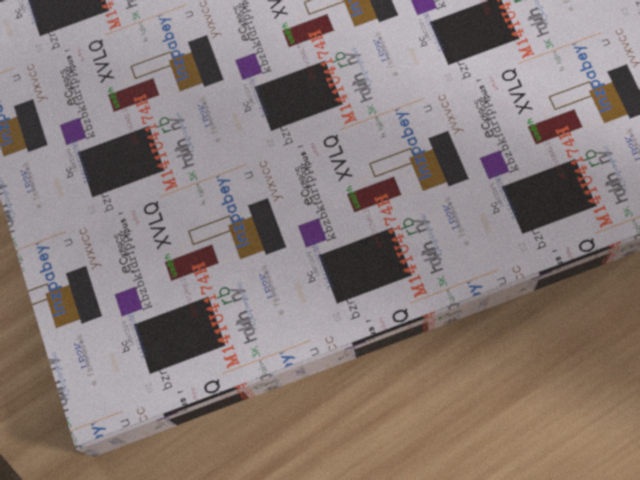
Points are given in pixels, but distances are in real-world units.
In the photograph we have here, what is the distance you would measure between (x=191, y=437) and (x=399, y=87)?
13.0cm

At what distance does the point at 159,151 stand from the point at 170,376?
0.240 feet

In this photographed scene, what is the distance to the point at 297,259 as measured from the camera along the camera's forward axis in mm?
370

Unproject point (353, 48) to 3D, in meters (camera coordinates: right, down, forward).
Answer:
(0.011, -0.062, 0.388)

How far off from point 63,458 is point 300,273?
96mm

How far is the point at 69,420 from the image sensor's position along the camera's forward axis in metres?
0.361

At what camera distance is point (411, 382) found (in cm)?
37.8

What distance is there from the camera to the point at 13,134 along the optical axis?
0.389 meters

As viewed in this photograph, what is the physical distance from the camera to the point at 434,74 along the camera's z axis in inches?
15.11

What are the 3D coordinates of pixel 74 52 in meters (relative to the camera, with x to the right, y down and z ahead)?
(-0.081, -0.062, 0.396)

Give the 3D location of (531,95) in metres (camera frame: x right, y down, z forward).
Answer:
(0.067, -0.046, 0.379)

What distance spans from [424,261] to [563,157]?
0.055 meters

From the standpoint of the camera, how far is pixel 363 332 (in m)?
0.362

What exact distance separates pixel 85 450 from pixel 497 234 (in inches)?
5.60

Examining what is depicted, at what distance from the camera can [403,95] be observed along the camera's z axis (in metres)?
0.383

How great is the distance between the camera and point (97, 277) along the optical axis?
37.3cm

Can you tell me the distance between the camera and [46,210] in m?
0.381

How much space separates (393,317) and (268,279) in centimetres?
4.0
